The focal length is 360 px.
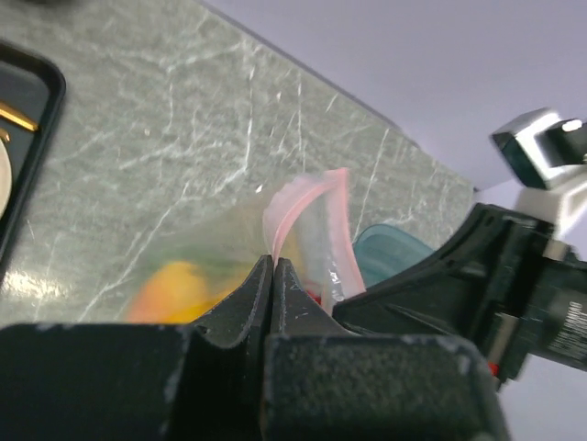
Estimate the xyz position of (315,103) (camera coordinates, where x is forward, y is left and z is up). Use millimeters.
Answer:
(687, -44, 229)

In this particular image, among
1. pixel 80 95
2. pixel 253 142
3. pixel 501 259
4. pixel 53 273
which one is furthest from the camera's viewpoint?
pixel 253 142

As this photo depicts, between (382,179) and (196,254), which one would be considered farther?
(382,179)

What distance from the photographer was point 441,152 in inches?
34.13

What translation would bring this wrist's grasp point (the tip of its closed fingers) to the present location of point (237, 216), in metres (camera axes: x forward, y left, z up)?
(0.371, 0.074, 0.027)

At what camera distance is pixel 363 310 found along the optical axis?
22.6 cm

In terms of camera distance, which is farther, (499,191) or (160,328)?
(499,191)

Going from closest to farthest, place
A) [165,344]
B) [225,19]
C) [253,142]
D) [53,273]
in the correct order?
[165,344] < [53,273] < [253,142] < [225,19]

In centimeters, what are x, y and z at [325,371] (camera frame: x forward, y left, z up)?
(3.1, -0.3, -1.3)

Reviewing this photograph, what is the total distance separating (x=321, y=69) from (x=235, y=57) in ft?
0.614

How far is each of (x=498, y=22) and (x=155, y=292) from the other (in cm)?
64.8

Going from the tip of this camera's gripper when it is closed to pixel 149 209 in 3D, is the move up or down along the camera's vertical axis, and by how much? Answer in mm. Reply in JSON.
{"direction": "up", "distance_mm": 34}

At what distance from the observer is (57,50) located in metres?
0.444

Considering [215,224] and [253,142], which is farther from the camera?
[253,142]

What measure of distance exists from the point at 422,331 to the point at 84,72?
49.4 cm

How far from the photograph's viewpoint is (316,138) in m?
0.662

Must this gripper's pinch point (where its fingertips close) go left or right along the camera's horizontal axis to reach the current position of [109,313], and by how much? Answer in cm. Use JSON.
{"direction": "left", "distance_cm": 19.6}

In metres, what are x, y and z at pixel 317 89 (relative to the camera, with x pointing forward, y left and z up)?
(0.704, -0.050, 0.261)

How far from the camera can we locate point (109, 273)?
406 mm

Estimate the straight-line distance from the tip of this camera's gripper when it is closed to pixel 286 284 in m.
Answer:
0.039

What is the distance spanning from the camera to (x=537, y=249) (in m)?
0.181

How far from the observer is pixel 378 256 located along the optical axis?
25.88 inches

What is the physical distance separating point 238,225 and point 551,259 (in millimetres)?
399

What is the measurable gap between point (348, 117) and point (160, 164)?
411mm

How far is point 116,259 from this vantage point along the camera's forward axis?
16.28 inches

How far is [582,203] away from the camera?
0.614 ft

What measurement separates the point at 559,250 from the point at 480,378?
18.0cm
